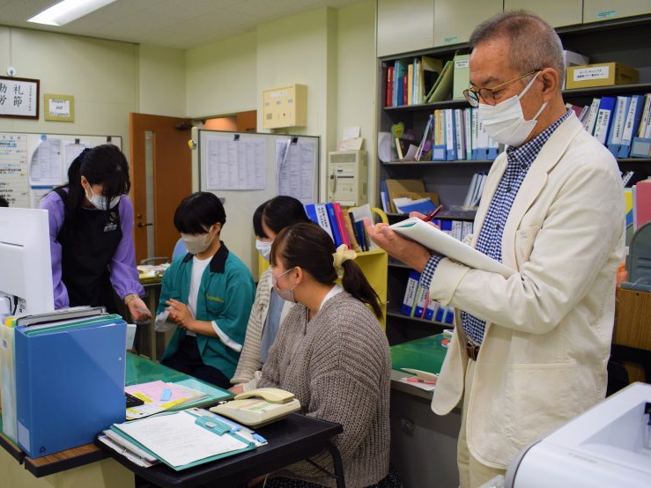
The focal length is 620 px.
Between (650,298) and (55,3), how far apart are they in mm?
4832

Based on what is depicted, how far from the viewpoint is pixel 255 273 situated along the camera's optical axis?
4.24 metres

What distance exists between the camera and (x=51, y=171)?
19.3 feet

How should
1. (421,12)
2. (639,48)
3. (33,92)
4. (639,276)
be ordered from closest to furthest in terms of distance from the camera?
(639,276)
(639,48)
(421,12)
(33,92)

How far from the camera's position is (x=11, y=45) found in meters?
5.69

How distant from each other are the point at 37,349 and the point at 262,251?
1525mm

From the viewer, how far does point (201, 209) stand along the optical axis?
9.13ft

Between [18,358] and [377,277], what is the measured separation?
8.11ft

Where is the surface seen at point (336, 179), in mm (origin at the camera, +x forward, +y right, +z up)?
(4777, 82, 503)

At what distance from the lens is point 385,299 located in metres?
3.83

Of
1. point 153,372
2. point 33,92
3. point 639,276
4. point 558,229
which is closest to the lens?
point 558,229

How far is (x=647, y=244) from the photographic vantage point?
5.24 ft

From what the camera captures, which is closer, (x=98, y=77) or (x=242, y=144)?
(x=242, y=144)

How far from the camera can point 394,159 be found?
174 inches

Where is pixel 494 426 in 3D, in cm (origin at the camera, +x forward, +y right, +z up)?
(128, 35, -38)

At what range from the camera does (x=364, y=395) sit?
5.64 feet

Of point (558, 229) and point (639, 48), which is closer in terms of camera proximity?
point (558, 229)

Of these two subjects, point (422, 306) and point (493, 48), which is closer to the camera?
point (493, 48)

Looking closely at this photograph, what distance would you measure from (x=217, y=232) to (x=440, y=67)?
7.33ft

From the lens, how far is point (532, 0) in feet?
11.5

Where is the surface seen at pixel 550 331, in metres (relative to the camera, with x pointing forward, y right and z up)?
(1.22, 0.45, -0.17)

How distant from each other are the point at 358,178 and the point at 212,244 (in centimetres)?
199

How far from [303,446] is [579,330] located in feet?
2.26
